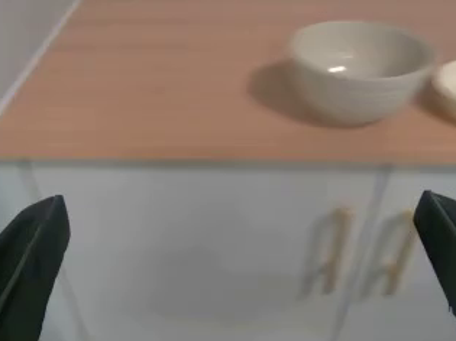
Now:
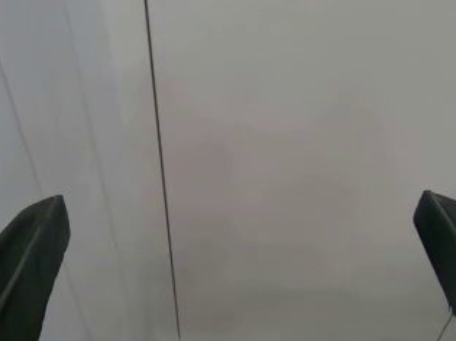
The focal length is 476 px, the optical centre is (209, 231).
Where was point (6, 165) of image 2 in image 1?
out of view
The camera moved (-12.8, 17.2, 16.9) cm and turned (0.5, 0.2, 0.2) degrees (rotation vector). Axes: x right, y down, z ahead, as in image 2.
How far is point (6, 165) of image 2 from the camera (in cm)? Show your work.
Same point in image 1: out of view, so can't triangulate
Depth ≈ 26.9 cm
